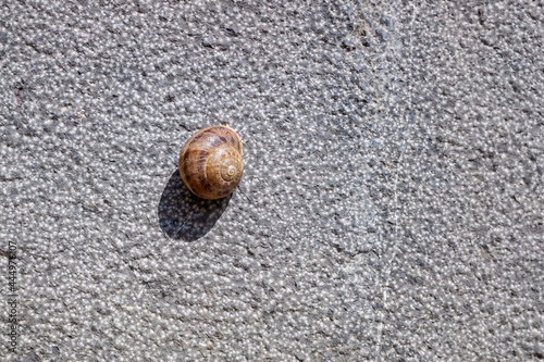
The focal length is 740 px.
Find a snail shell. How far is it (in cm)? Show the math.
Location: (212, 162)
Edges: (204, 198), (221, 126)
Size in pixels = √((221 − 204)² + (198 − 126)²) = 74 px
Actual size ≈ 3.1 cm
Distance from the camera = focal length × actual size ÷ size in pixels = 740 × 3.1 ÷ 74 = 31.0 cm
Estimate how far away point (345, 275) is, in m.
0.323
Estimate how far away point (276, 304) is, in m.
0.322
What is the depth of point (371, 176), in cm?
32.4
